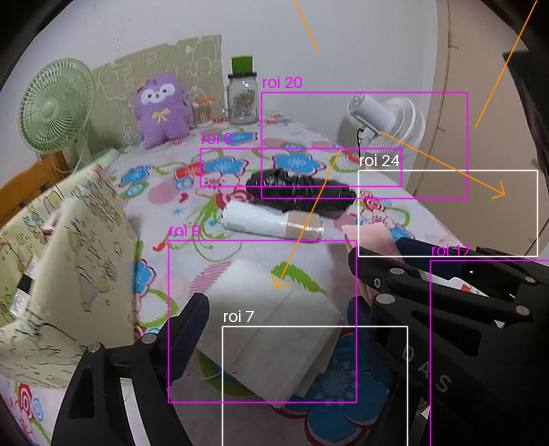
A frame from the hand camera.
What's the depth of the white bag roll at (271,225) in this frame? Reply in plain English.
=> The white bag roll at (271,225) lies at roughly 18.9 cm from the camera.
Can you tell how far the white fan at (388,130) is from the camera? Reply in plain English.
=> The white fan at (388,130) lies at roughly 58.3 cm from the camera.
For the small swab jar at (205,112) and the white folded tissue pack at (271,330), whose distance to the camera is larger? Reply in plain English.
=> Of the small swab jar at (205,112) and the white folded tissue pack at (271,330), the one sitting further away is the small swab jar.
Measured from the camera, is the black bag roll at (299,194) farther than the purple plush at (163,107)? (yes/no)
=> no
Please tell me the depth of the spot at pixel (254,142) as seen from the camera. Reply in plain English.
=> The camera is separated from the spot at pixel (254,142) by 38.1 cm.
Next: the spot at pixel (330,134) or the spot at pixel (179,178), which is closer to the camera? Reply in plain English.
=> Comparing the spot at pixel (330,134) with the spot at pixel (179,178), the nearer to the camera is the spot at pixel (179,178).
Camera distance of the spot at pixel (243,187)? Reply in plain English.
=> Along the camera's viewing axis, the spot at pixel (243,187) is 25.9 cm out.
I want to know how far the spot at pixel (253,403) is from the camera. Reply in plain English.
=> From the look of it, the spot at pixel (253,403) is 10.0 cm from the camera.
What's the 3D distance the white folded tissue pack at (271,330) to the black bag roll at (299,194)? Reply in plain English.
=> The actual distance between the white folded tissue pack at (271,330) and the black bag roll at (299,194) is close to 13.7 cm.
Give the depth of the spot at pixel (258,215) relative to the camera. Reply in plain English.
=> Looking through the camera, the spot at pixel (258,215) is about 19.3 cm away.
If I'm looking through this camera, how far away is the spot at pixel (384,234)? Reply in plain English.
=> The camera sees the spot at pixel (384,234) at a depth of 14.7 cm.
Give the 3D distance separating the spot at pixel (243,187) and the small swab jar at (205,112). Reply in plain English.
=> The actual distance between the spot at pixel (243,187) and the small swab jar at (205,112) is close to 37.0 cm.
